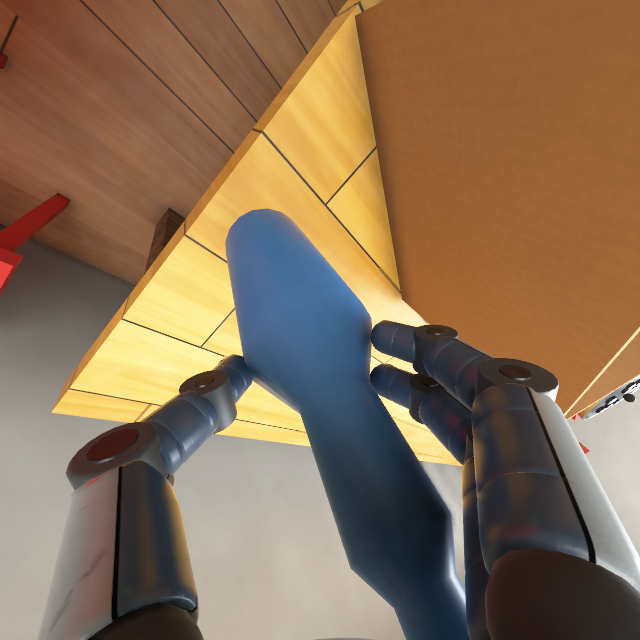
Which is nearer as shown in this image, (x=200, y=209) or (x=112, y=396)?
(x=200, y=209)

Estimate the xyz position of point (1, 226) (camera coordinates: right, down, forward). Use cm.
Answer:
(-92.0, -27.0, 74.5)

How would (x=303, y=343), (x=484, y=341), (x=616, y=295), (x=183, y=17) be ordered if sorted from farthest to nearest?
1. (x=183, y=17)
2. (x=484, y=341)
3. (x=616, y=295)
4. (x=303, y=343)

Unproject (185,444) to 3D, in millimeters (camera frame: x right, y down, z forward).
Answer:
(-43, 40, 82)

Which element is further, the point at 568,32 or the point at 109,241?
the point at 109,241

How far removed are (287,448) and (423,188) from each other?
929 millimetres

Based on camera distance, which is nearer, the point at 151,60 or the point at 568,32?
the point at 568,32

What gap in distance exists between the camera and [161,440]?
7.7 cm

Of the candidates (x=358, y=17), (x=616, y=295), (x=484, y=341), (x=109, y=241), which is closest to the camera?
(x=616, y=295)

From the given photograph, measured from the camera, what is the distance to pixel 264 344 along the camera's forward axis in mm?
108

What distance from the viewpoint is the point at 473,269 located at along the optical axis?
25.7 centimetres

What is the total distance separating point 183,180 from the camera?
849mm

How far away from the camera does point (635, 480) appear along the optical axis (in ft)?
6.830

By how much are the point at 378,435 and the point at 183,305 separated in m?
0.313

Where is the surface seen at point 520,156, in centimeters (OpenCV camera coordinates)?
(12.7, -10.3, 16.3)

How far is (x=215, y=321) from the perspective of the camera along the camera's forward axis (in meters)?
0.355

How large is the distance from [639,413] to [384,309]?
10.656ft

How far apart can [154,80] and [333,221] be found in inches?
30.92

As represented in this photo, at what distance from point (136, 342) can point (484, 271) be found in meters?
0.407

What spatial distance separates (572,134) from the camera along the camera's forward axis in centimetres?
13.4

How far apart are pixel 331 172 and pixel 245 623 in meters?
0.790

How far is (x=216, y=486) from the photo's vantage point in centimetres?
64.5

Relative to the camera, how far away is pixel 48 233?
801 mm
